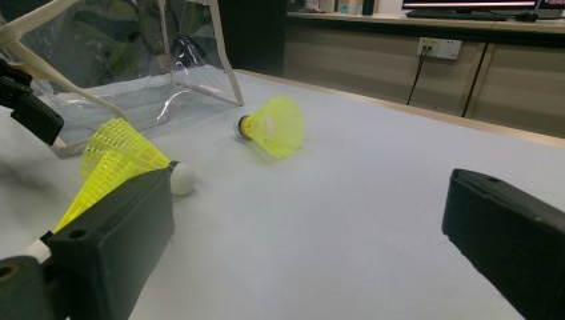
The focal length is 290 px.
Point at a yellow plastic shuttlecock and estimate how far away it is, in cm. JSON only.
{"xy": [273, 126], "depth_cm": 33.5}
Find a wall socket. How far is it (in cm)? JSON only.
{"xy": [444, 47], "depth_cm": 127.2}
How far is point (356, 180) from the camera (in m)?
0.27
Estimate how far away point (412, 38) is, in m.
1.35
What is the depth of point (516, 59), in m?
1.15
